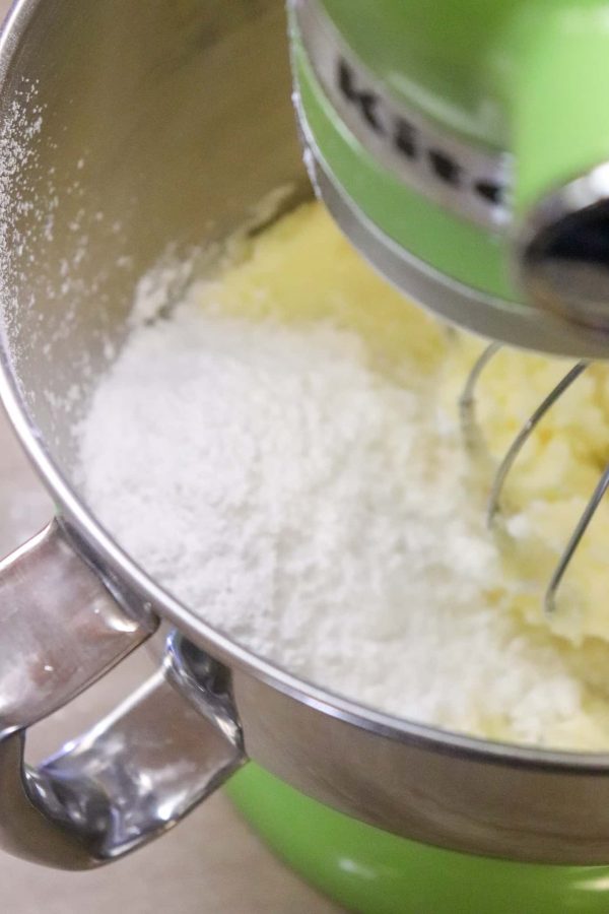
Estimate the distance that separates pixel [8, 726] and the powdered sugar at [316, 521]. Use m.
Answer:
0.148 m
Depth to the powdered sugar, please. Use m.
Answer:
0.459 m
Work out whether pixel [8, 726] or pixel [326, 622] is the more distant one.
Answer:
pixel [326, 622]
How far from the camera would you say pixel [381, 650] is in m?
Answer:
0.440 m
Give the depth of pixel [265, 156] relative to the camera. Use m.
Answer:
0.516 m
